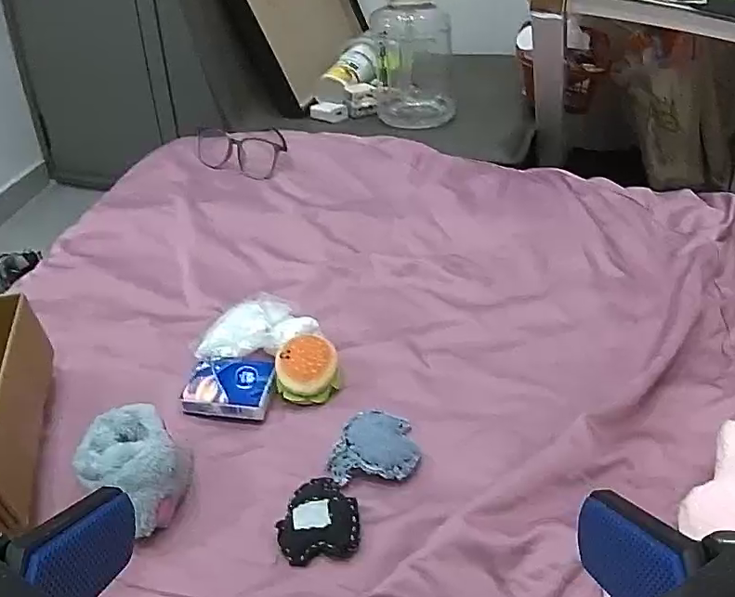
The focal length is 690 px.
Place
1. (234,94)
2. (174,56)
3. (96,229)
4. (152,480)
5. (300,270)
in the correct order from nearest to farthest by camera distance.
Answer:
(152,480) → (300,270) → (96,229) → (234,94) → (174,56)

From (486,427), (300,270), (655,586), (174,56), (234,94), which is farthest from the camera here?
(174,56)

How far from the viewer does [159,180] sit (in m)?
0.856

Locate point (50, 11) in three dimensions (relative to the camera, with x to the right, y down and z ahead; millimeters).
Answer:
(-810, -749, 1551)

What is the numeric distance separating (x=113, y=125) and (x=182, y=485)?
1463 mm

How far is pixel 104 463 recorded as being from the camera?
45.2 centimetres

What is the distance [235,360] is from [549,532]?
292 mm

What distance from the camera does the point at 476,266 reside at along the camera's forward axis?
68.0 cm

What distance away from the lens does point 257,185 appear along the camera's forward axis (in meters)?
0.825

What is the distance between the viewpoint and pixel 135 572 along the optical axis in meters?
0.444

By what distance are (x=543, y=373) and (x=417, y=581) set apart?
22.0cm

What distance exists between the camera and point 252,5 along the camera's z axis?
99.2 cm

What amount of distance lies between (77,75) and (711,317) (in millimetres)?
1627

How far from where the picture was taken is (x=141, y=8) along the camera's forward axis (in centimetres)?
146.3

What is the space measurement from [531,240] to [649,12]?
0.998 ft

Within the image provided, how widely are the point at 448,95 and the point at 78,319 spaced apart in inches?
24.39

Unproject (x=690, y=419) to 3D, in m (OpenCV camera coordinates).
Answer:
(0.262, 0.095, 0.514)

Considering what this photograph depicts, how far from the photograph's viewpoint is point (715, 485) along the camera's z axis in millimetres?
416

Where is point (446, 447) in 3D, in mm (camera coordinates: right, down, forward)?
(58, 110, 502)

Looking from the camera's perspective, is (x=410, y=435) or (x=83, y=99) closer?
(x=410, y=435)

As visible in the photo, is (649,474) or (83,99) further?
(83,99)

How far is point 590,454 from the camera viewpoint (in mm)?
471

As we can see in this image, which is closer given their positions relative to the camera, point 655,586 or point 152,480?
point 655,586
